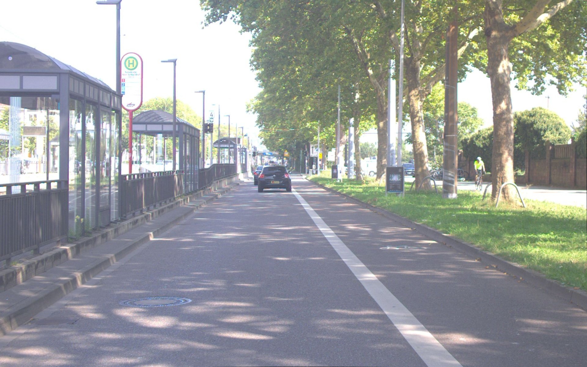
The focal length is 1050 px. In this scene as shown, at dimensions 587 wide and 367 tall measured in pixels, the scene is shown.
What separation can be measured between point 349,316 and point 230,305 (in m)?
1.57

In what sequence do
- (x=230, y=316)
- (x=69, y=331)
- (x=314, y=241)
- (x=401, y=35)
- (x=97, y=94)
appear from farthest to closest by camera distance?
(x=401, y=35), (x=314, y=241), (x=97, y=94), (x=230, y=316), (x=69, y=331)

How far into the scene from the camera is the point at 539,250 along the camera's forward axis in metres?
15.5

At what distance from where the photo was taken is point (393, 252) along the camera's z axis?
17251mm

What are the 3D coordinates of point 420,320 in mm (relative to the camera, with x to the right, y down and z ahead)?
(1231, 1327, 9972)

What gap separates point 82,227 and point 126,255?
944mm

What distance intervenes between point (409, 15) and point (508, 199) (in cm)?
1446

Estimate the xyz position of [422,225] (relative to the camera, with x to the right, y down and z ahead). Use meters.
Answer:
(2.87, 1.00, 22.88)

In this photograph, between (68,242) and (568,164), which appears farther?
(568,164)

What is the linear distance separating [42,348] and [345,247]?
988 centimetres

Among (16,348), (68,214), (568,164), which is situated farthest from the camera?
(568,164)

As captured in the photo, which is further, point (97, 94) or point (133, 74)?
point (133, 74)

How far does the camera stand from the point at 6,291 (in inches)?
438

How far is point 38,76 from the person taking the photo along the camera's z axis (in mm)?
15590

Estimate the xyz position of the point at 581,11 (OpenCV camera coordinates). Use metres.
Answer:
(10.35, -5.98, 37.44)

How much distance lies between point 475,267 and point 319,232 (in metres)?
7.77

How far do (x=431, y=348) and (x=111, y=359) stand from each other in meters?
2.58

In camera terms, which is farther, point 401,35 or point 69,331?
point 401,35

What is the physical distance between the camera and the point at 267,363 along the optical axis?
8.14 meters

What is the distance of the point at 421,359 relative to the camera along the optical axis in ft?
26.5

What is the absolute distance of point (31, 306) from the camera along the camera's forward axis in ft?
34.6

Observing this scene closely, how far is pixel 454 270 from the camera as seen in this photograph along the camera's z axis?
47.4 feet

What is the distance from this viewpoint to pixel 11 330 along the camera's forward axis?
945cm
